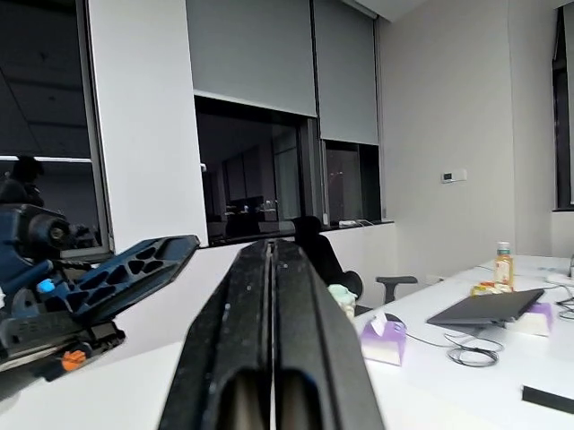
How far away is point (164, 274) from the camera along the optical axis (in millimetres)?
149

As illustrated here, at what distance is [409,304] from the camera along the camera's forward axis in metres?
1.014

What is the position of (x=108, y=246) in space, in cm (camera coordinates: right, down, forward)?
(-85.3, 8.0, 137.8)

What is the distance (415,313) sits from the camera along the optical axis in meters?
0.935

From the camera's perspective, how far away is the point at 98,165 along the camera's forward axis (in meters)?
1.354

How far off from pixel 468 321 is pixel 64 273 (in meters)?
0.931

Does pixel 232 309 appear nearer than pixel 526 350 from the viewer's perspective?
Yes

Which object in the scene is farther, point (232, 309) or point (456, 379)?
point (456, 379)

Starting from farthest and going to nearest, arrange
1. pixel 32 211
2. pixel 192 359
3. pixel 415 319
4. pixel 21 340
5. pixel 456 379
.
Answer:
pixel 415 319 > pixel 456 379 > pixel 32 211 > pixel 21 340 > pixel 192 359

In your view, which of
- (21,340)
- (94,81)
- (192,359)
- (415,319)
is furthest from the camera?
(94,81)

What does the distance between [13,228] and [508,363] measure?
2.895ft

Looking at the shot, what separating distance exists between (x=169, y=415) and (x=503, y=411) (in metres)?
0.671

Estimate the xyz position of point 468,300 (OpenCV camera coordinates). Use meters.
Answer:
(0.666, 0.244, 0.954)

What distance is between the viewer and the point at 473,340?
28.68 inches

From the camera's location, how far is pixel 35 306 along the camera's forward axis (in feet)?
0.465

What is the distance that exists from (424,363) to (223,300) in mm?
750

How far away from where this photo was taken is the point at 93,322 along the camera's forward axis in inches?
5.88

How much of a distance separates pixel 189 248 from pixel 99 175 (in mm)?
1488

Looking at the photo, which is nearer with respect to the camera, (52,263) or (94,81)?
(52,263)

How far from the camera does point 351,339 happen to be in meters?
0.061

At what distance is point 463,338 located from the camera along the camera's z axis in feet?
2.456

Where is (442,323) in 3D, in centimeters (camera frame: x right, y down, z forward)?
(50.4, 28.5, 83.6)
